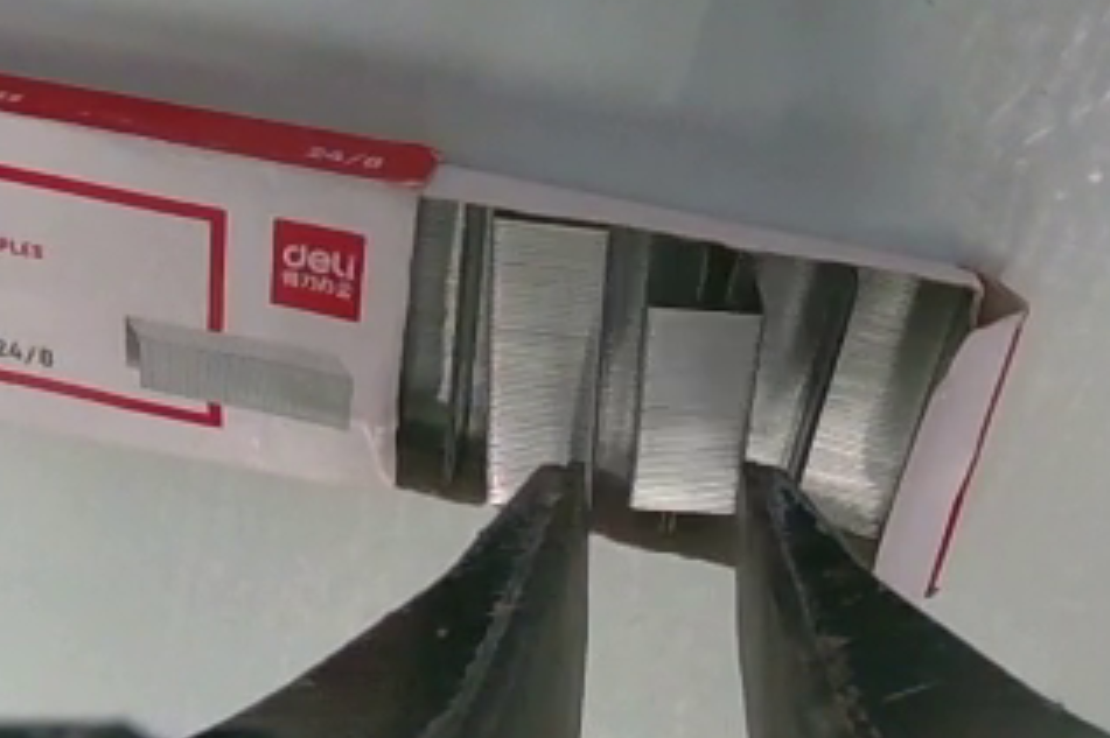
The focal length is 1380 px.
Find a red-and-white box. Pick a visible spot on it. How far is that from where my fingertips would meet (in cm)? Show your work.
Where the fingertips would meet: at (659, 491), depth ≈ 14.9 cm
Red-and-white box: at (61, 250), depth ≈ 14.6 cm
Forward = object depth − fingertip depth = 14.6 − 14.9 = -0.3 cm
Right of the fingertips ≈ -6.4 cm
Down from the fingertips ≈ -2.6 cm
Distance = √(forward² + right² + down²) = √((-0.3)² + (-6.4)² + (-2.6)²) = 6.9 cm
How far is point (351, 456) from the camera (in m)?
0.153
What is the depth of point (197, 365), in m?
0.150
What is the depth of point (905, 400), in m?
0.150
